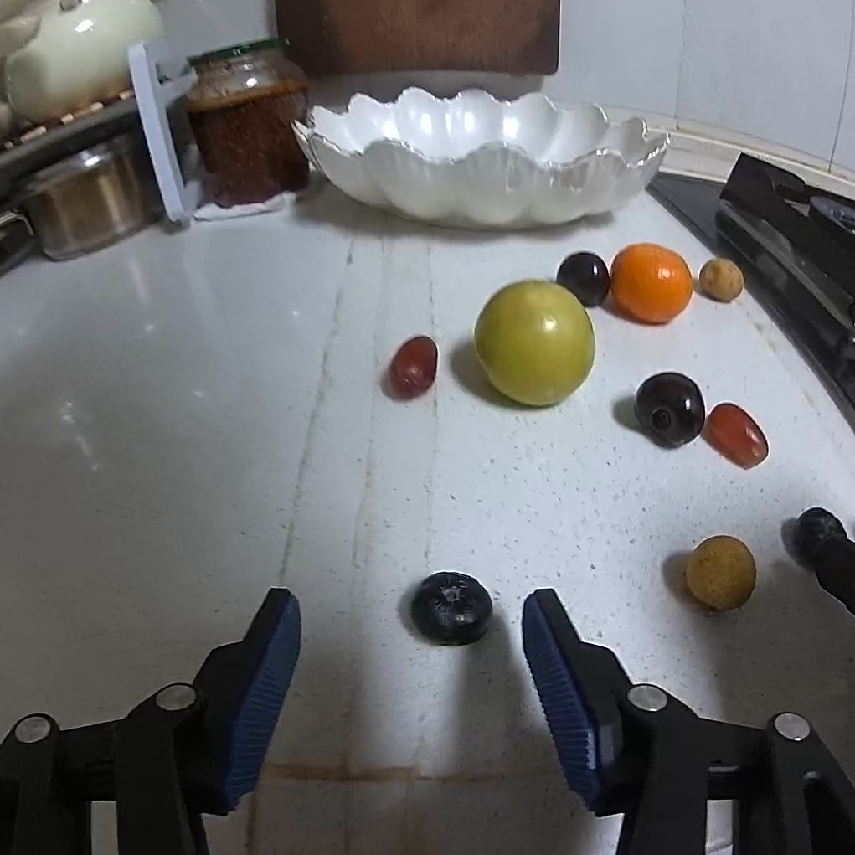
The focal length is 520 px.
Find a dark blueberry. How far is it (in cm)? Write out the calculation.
Location: (450, 607)
Endpoints: (412, 601), (490, 616)
Span in pixels = sqrt((490 - 412)^2 + (616 - 601)^2) = 79 px
Physical span ≈ 2.2 cm
Distance from the camera = focal length * physical span / span in pixels = 520 * 2.2 / 79 = 14.5 cm
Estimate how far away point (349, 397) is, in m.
0.21
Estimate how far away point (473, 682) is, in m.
0.13
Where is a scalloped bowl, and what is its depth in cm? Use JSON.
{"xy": [465, 161], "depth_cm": 24.1}
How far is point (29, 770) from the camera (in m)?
0.05
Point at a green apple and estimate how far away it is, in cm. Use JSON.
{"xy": [534, 335], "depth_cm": 17.4}
